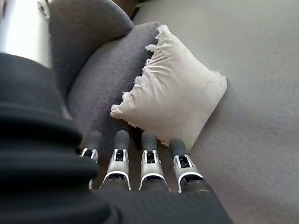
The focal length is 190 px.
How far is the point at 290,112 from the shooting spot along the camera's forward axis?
757 mm

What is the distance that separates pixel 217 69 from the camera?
3.419 ft

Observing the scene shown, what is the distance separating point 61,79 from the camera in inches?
47.08

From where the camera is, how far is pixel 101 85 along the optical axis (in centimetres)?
86.1

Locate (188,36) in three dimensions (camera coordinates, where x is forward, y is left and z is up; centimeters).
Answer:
(134.4, -26.8, 53.9)

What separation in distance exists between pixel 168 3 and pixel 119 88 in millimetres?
1378

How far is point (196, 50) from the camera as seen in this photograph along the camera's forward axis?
1.221m

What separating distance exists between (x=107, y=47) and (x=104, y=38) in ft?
0.241

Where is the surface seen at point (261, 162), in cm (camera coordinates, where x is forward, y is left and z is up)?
(73.8, -37.8, -16.8)

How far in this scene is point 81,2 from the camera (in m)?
0.941

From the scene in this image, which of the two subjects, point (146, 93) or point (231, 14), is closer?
point (146, 93)

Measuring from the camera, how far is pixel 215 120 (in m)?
0.917

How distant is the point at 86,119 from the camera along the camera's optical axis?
0.815m

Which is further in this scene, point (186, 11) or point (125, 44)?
point (186, 11)

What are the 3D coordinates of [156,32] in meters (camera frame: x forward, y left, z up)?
(0.849, -0.028, 0.362)

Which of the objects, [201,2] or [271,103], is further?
[201,2]

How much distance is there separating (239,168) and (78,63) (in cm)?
108.0

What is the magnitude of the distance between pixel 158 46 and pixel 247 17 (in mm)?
619

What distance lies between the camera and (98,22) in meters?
0.996

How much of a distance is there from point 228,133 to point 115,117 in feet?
1.552

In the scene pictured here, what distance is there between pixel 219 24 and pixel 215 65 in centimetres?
31.2
